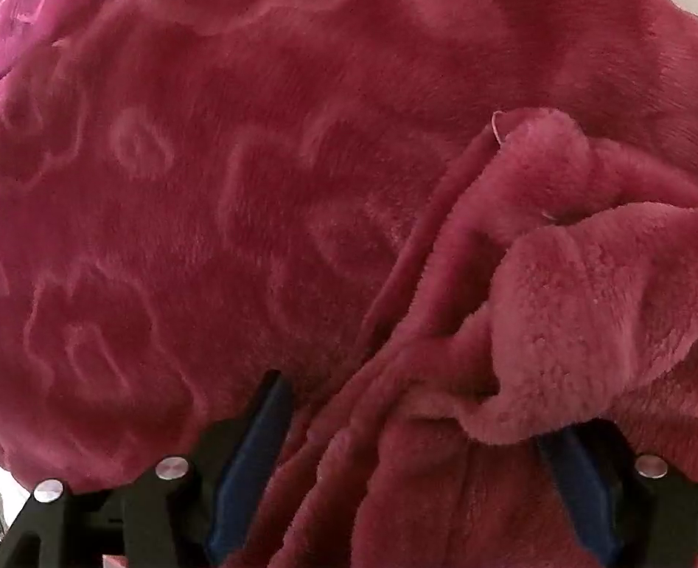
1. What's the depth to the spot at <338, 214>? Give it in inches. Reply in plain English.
About 4.5 inches.
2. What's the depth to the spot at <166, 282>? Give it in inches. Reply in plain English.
About 5.1 inches.
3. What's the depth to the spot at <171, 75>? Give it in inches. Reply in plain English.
About 5.1 inches.
